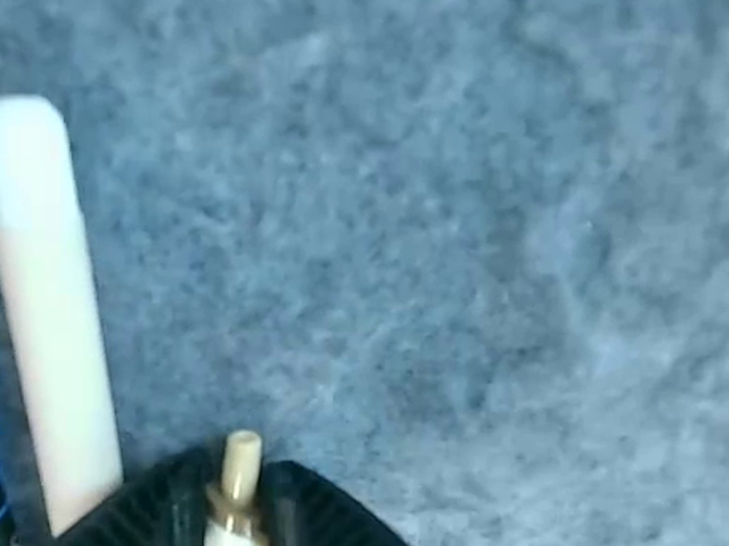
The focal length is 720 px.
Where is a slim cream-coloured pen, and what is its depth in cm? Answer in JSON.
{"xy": [37, 225], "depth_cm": 9.6}
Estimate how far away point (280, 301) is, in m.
0.107
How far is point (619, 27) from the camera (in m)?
0.092
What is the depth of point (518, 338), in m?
0.109
